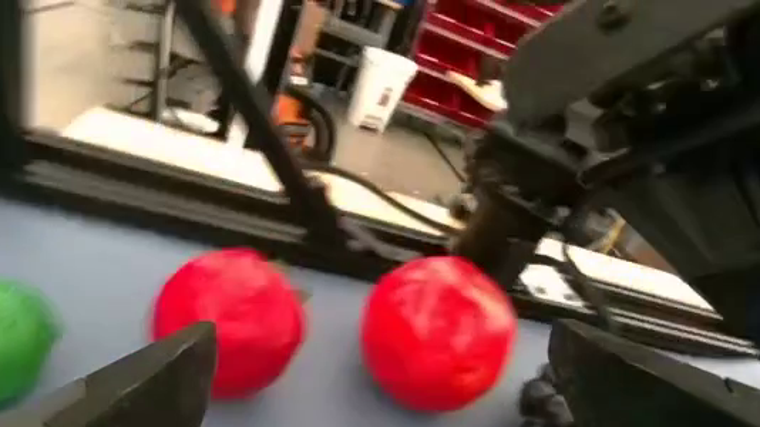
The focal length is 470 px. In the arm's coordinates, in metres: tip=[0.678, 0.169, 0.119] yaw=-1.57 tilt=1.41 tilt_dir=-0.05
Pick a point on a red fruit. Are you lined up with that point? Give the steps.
Red fruit: pixel (229, 291)
Going straight down, the gripper lands: below the picture
Offset right in the picture ≈ -0.041 m
Offset up in the picture ≈ 0.060 m
Picture right, in the arm's axes = (cos(yaw), sin(yaw)) = (cos(-1.57), sin(-1.57)) = (0.001, -1.000)
Picture up, in the arm's axes = (-sin(yaw), cos(yaw)) = (1.000, 0.001)
Move = offset right * picture right + offset up * picture up = -0.041 * (0.001, -1.000) + 0.060 * (1.000, 0.001) = (0.060, 0.041) m
New position = tip + move = (0.678, 0.169) + (0.060, 0.041) = (0.738, 0.210) m
Length of the move = sqrt(0.060^2 + 0.041^2) = 0.073 m
Lined up (within 0.02 m)? 0.073 >= 0.02, so no
